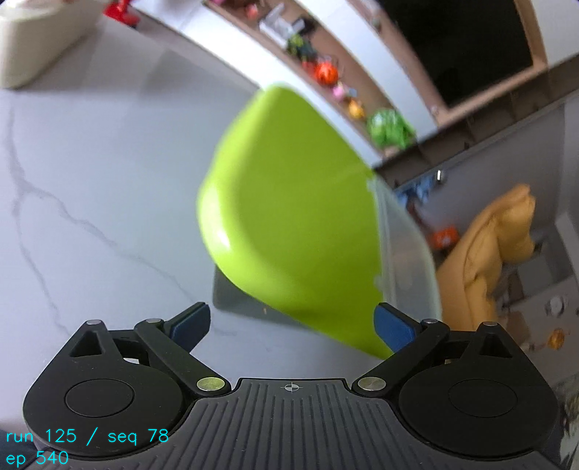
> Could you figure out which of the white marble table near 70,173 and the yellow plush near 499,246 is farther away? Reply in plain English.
Of the white marble table near 70,173 and the yellow plush near 499,246, the one with the larger depth is the yellow plush.
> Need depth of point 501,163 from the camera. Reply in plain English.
From the lens, point 501,163 is about 226.3 cm away.
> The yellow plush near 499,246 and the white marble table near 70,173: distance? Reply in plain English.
A straight line from the yellow plush near 499,246 to the white marble table near 70,173 would be 152.2 cm long.
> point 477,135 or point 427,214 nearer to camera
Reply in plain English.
For point 477,135 versus point 427,214, closer to the camera is point 477,135.
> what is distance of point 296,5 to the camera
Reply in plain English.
Point 296,5 appears at a camera distance of 127.0 cm.
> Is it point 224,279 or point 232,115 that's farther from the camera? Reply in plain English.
Looking at point 224,279 and point 232,115, the one further back is point 232,115.
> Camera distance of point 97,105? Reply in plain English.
The photo places point 97,105 at a depth of 24.2 cm.
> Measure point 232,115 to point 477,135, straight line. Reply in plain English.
Point 477,135 lies at a distance from point 232,115 of about 230.0 cm.
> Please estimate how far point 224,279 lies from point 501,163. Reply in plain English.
The distance of point 224,279 from point 501,163 is about 320.2 cm.
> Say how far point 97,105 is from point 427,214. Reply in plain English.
The 3D distance between point 97,105 and point 427,214 comes to 347.9 cm.
